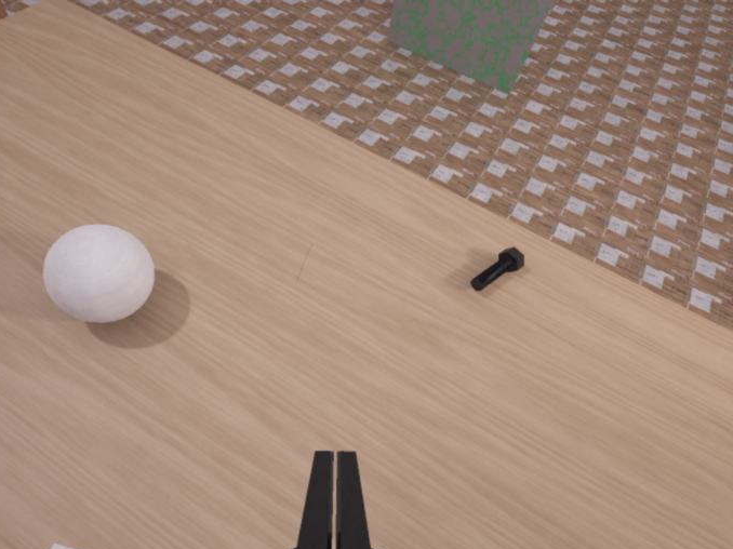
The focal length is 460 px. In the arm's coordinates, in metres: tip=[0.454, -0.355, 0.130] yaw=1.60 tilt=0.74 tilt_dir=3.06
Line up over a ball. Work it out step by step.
Ball: pixel (98, 273)
Going straight down, the gripper lands at: (310, 519)
Error right in the picture ≈ -0.139 m
Error up in the picture ≈ 0.128 m
Picture right, in the arm's axes = (cos(yaw), sin(yaw)) = (cos(1.60), sin(1.60)) = (-0.029, 1.000)
Picture up, in the arm's axes = (-sin(yaw), cos(yaw)) = (-1.000, -0.029)
Move = error right × picture right + error up × picture up = -0.139 × (-0.029, 1.000) + 0.128 × (-1.000, -0.029) = (-0.124, -0.143) m
New position = tip + move = (0.454, -0.355) + (-0.124, -0.143) = (0.330, -0.498) m
Length of the move = √((-0.124)² + (-0.143)²) = 0.189 m
Lined up before moving (within 0.02 m)? 0.189 ≥ 0.02, so no
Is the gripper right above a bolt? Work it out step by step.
Bolt: pixel (503, 266)
Going straight down, the gripper lands at: (310, 519)
Error right in the picture ≈ 0.152 m
Error up in the picture ≈ 0.192 m
Picture right, in the arm's axes = (cos(yaw), sin(yaw)) = (cos(1.60), sin(1.60)) = (-0.029, 1.000)
Picture up, in the arm's axes = (-sin(yaw), cos(yaw)) = (-1.000, -0.029)
Move = error right × picture right + error up × picture up = 0.152 × (-0.029, 1.000) + 0.192 × (-1.000, -0.029) = (-0.196, 0.146) m
New position = tip + move = (0.454, -0.355) + (-0.196, 0.146) = (0.258, -0.209) m
Length of the move = √((-0.196)² + 0.146²) = 0.244 m
Lined up (within 0.02 m)? 0.244 ≥ 0.02, so no
